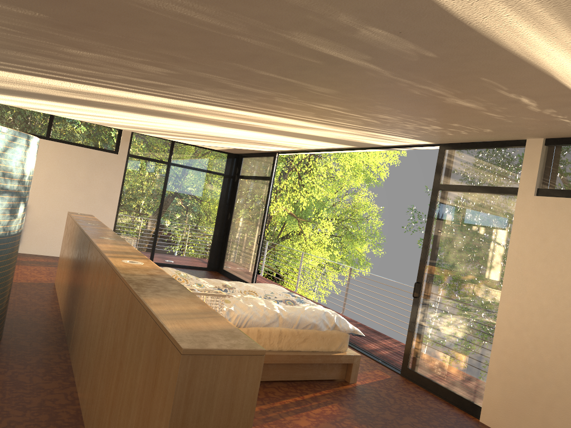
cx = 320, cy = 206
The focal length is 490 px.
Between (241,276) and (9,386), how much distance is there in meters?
5.86

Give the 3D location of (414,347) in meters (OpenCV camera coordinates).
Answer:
(0.97, 1.45, 5.08)

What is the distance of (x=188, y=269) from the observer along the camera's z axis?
9.89m

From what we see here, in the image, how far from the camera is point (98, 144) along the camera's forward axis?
895 cm

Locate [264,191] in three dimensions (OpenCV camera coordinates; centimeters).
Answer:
(-101, -27, 891)

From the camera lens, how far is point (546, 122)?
3.11 m

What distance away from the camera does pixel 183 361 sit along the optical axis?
165cm

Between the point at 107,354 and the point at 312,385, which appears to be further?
the point at 312,385

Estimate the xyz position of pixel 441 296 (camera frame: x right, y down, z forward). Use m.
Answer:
(1.20, 0.89, 4.88)

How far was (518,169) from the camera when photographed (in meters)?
4.35

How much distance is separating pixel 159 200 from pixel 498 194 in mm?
6963

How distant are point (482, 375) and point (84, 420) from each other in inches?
124

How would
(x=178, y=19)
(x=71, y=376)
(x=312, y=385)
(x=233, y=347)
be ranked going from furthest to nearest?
(x=312, y=385), (x=71, y=376), (x=233, y=347), (x=178, y=19)

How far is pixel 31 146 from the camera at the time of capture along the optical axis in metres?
3.95

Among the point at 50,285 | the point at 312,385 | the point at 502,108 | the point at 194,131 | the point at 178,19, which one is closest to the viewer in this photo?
the point at 178,19

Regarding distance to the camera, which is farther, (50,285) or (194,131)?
(50,285)

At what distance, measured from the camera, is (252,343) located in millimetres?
1857

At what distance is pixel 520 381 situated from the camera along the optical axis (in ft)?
13.0

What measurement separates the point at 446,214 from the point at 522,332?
141 cm

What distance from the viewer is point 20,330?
4460 mm

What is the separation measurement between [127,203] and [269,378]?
6.14 metres

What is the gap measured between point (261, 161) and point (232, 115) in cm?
581

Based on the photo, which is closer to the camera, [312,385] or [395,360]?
[312,385]
